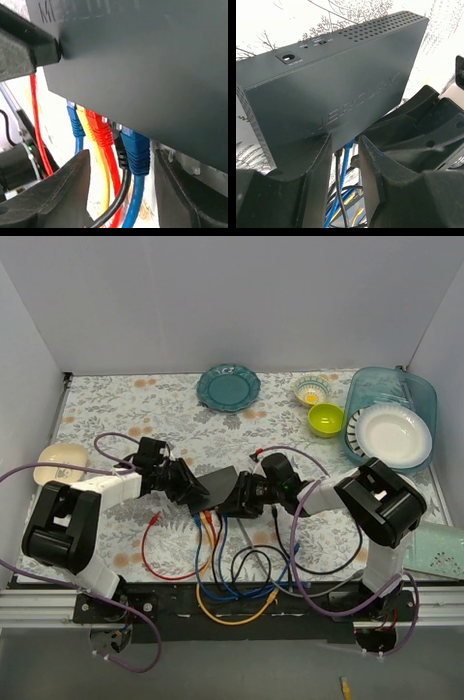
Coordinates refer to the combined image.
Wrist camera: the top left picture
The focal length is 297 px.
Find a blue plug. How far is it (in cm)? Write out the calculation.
Position in the image: (137, 152)
Endpoints: (127, 153), (150, 146)
Span in pixels = sqrt((150 - 127)^2 + (153 - 146)^2) = 24 px
True span: about 1.2 cm
Distance from the camera = focal length * true span / span in pixels = 297 * 1.2 / 24 = 14.8 cm
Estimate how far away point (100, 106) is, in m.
0.142
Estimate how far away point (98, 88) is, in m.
0.135
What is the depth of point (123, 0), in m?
0.094
